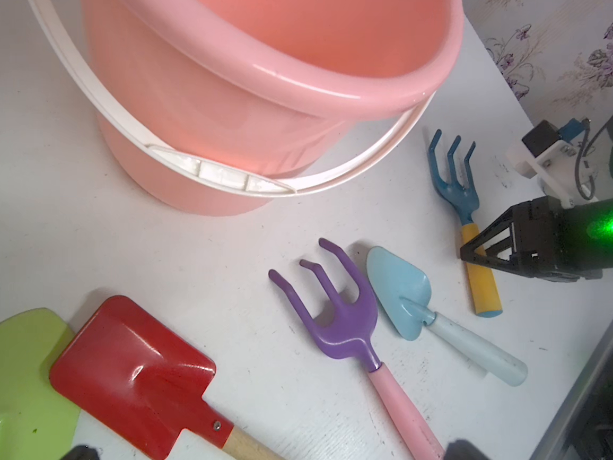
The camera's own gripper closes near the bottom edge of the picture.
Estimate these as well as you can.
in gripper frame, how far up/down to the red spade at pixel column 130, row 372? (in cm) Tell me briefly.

Go 7.9 cm down.

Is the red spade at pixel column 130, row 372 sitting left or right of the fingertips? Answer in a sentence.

With the gripper as reference, the red spade at pixel column 130, row 372 sits to the left.

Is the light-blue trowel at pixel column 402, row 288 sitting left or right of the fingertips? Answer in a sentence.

With the gripper as reference, the light-blue trowel at pixel column 402, row 288 sits to the right.

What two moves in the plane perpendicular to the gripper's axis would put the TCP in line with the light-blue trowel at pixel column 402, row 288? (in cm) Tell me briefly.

It's 12.9 cm right and 10.0 cm down.

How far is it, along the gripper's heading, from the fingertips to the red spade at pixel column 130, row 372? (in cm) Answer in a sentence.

Along the tool axis, the red spade at pixel column 130, row 372 sits beyond the tool tip by 11.3 cm.

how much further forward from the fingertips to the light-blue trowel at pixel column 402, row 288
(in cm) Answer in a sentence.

In the pointing direction, the distance still to close between the jaws and the light-blue trowel at pixel column 402, row 288 is 24.3 cm.

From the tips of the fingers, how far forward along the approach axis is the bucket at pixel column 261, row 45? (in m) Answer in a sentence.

The axial distance from the jaws to the bucket at pixel column 261, row 45 is 0.078 m.

